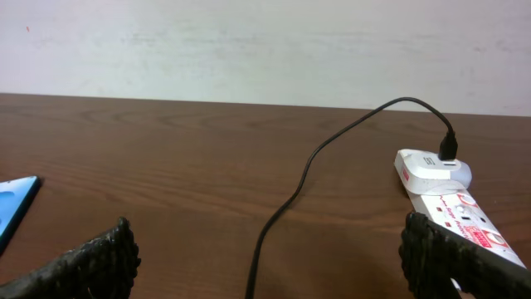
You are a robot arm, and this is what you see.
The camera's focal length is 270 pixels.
Counting only the direction the gripper points, the phone is ahead of the jaw tips by 9.4 inches.
